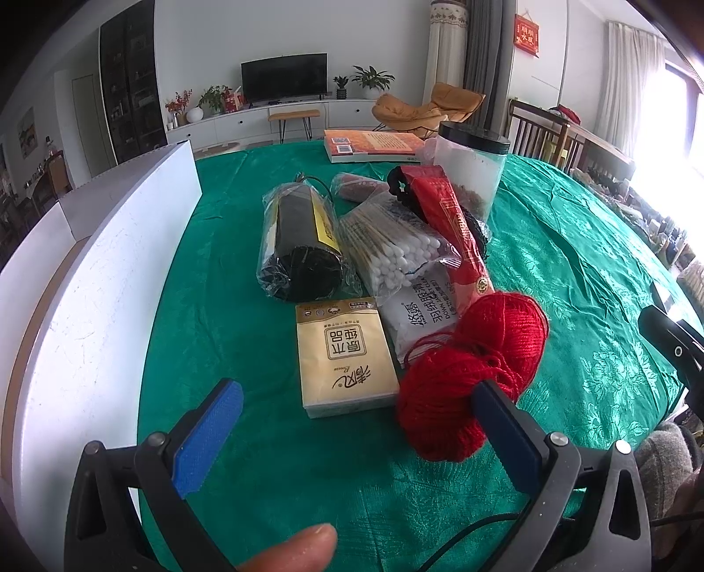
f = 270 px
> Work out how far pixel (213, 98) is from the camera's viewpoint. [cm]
227.2
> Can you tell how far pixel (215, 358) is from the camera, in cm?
18.6
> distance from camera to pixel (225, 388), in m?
0.098
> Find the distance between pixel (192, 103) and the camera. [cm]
224.9
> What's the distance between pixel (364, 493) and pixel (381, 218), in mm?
222
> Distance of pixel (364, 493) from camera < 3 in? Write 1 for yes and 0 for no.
0
